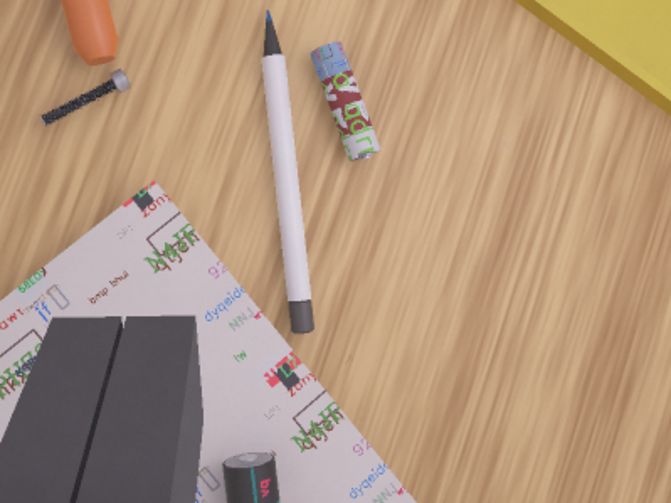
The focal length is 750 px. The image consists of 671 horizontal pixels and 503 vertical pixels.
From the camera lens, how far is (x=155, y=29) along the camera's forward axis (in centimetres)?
31.2

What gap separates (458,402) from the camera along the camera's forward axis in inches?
13.50

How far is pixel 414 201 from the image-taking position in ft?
1.109

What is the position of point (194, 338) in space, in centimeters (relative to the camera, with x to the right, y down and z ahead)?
(-1.8, 1.1, 9.4)

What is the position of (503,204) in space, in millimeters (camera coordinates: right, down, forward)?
(75, -22, 347)

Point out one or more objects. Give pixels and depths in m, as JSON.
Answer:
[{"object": "book", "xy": [254, 399], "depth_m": 0.311}, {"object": "pen", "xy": [286, 184], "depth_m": 0.315}, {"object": "battery", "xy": [345, 101], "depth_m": 0.316}, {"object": "plug", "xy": [84, 0], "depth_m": 0.288}, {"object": "bolt", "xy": [89, 96], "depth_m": 0.300}]

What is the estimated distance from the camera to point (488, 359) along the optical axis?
346 mm

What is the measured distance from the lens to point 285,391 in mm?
314

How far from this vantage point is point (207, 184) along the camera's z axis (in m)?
0.318

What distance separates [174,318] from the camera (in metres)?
0.096

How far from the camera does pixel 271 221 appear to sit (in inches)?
12.76
